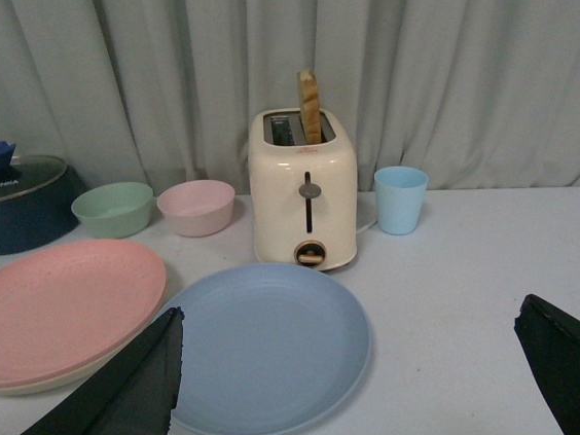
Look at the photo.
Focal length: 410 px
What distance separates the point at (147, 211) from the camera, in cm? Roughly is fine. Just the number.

64

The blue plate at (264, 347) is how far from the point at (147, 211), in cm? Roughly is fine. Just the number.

32

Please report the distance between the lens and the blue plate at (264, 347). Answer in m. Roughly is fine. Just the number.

0.43

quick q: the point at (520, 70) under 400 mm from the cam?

nope

